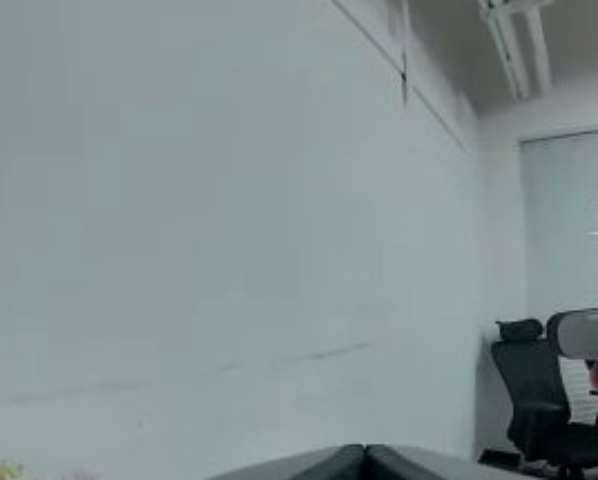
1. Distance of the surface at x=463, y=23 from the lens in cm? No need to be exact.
~200 cm
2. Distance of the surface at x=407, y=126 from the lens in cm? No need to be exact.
~130 cm
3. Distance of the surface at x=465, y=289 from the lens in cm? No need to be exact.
~160 cm
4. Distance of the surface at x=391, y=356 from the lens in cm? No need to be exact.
~99 cm
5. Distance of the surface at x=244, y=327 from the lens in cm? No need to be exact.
~62 cm
